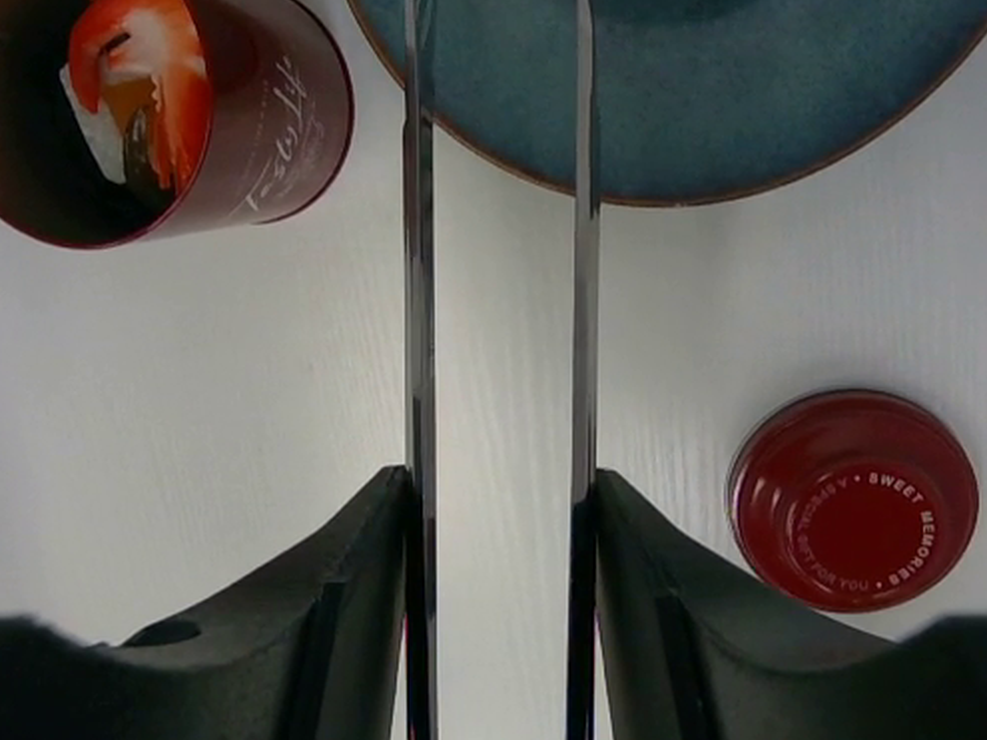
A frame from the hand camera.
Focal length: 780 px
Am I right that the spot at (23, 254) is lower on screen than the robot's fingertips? No.
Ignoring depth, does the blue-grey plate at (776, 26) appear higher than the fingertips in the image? Yes.
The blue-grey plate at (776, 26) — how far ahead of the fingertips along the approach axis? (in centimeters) Around 15.9 centimeters to go.
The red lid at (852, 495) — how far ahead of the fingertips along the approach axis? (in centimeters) Around 5.9 centimeters to go.
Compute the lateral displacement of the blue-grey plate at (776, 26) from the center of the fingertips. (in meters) Looks like 0.086 meters to the right.
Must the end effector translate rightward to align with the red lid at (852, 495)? yes
